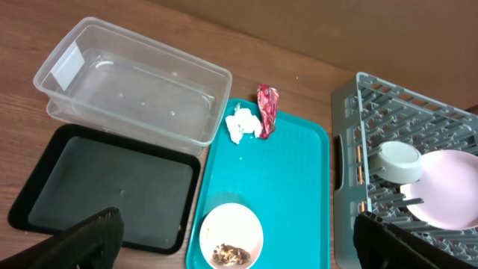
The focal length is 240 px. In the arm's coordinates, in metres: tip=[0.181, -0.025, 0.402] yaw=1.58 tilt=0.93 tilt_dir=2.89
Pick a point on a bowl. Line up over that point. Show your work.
Bowl: at (231, 227)
Where the gripper would land: (166, 240)
Error right in the image ≈ 0.122 m
Error up in the image ≈ 0.025 m
Image right, in the arm's axes = (cos(yaw), sin(yaw)) = (cos(1.58), sin(1.58)) = (-0.009, 1.000)
Image up, in the arm's axes = (-sin(yaw), cos(yaw)) = (-1.000, -0.009)
Move = error right × image right + error up × image up = 0.122 × (-0.009, 1.000) + 0.025 × (-1.000, -0.009) = (-0.026, 0.122) m
Goal = tip + move = (0.181, -0.025) + (-0.026, 0.122) = (0.155, 0.097) m
Length of the move = √((-0.026)² + 0.122²) = 0.125 m
Already lined up (within 0.02 m)? 0.125 ≥ 0.02, so no
